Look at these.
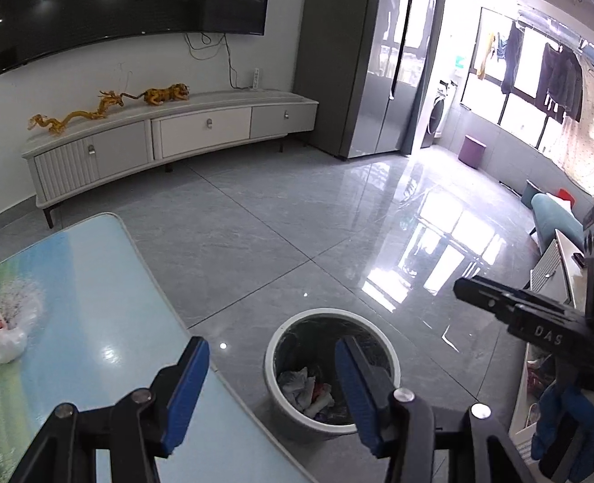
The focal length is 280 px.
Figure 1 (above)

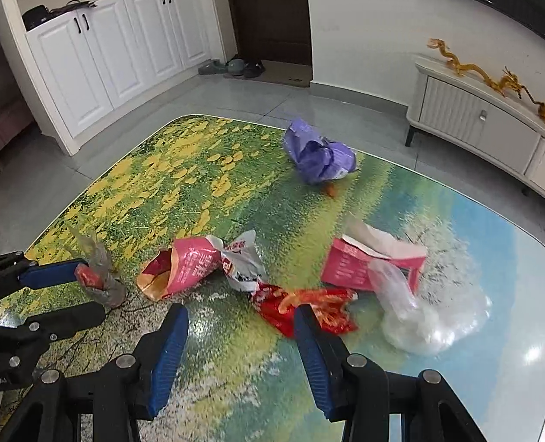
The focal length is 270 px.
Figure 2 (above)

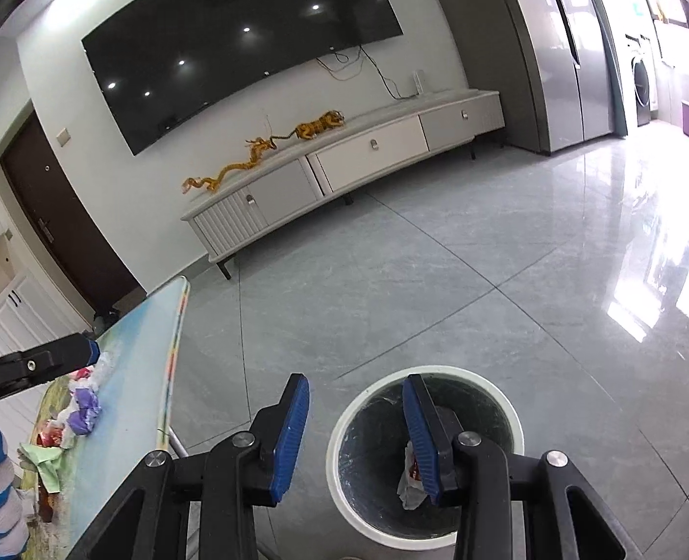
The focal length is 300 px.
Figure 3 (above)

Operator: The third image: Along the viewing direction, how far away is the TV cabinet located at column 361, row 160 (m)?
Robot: Somewhere near 1.39 metres.
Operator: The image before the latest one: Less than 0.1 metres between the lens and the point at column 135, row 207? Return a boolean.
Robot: False
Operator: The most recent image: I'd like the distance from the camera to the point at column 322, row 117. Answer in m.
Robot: Somewhere near 1.37 metres.
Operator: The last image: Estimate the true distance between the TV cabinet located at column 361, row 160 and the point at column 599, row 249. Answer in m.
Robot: Close to 1.10 metres.
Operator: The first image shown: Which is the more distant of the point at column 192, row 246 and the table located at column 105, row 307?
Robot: Farther: the point at column 192, row 246
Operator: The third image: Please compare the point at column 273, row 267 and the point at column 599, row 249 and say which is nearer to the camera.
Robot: Going with the point at column 599, row 249.
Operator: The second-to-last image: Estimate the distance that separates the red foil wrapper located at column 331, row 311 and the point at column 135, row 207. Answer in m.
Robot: Around 0.22 metres.
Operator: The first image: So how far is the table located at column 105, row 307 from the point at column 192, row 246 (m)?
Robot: Around 0.79 metres, point to point.
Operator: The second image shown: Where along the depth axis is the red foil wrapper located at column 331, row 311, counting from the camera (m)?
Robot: 0.16 metres.
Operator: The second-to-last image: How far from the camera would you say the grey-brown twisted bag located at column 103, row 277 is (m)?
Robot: Somewhere near 0.15 metres.
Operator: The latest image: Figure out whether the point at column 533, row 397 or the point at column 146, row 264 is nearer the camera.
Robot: The point at column 533, row 397 is closer.
